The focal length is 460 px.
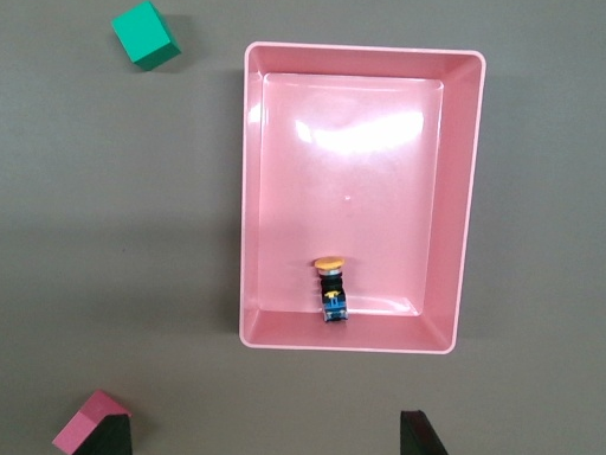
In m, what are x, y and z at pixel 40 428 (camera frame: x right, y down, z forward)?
(-0.370, 0.283, 0.620)

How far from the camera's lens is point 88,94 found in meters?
0.558

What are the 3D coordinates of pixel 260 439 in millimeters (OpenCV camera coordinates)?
(-59, 297, 626)

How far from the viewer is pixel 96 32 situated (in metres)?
0.549

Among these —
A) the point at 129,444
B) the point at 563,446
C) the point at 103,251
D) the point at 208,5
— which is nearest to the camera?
the point at 129,444

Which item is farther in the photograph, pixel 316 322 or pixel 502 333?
pixel 502 333

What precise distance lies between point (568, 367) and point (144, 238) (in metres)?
0.593

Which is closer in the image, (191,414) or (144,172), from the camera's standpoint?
(144,172)

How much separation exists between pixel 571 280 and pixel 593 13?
12.72 inches

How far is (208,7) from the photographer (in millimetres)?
547

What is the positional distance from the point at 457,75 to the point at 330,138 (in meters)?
0.158

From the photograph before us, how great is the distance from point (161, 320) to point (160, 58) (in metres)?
0.326

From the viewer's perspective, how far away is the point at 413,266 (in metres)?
0.592

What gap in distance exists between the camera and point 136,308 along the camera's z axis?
0.597m

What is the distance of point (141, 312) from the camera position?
23.54 inches

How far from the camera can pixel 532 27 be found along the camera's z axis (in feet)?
1.818

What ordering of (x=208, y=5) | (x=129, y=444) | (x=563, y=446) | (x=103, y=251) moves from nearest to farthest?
1. (x=129, y=444)
2. (x=208, y=5)
3. (x=103, y=251)
4. (x=563, y=446)

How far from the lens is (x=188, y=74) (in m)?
0.557

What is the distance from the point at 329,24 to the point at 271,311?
35.9 cm

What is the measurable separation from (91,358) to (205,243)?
226 millimetres

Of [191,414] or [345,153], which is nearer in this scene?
[345,153]

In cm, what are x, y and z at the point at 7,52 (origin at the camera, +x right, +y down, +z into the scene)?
(-35.4, -20.9, 55.0)

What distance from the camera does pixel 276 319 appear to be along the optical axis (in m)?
0.570
